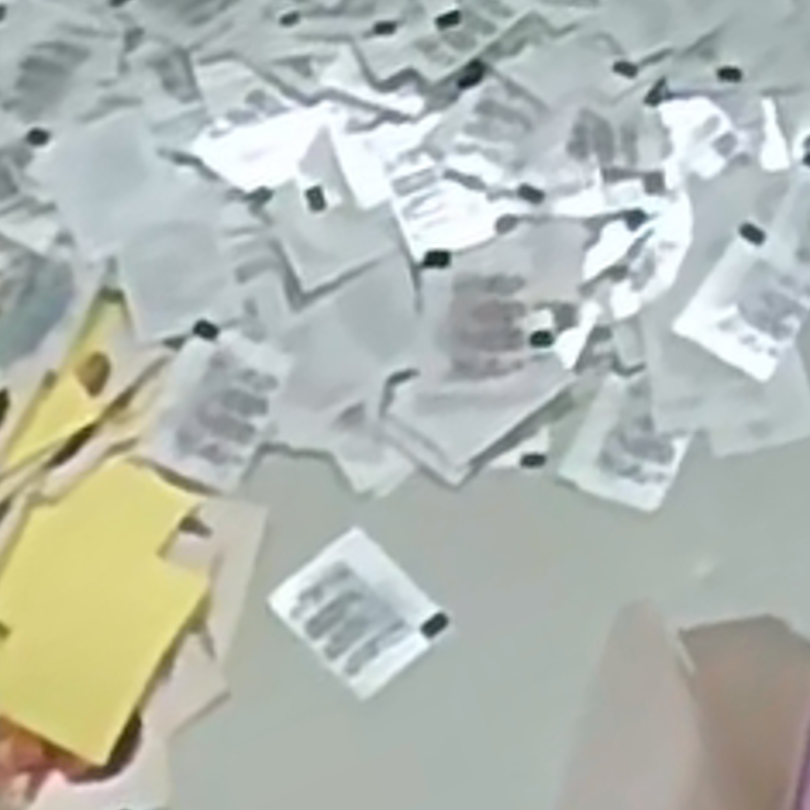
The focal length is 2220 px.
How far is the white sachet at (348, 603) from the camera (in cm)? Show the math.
Endpoints: (308, 560), (413, 665)
True span ≈ 3.0 cm
Span in pixels = √((413 − 308)² + (665 − 560)²) = 148 px
Distance from the camera = focal length × true span ÷ span in pixels = 2220 × 3.0 ÷ 148 = 45.0 cm
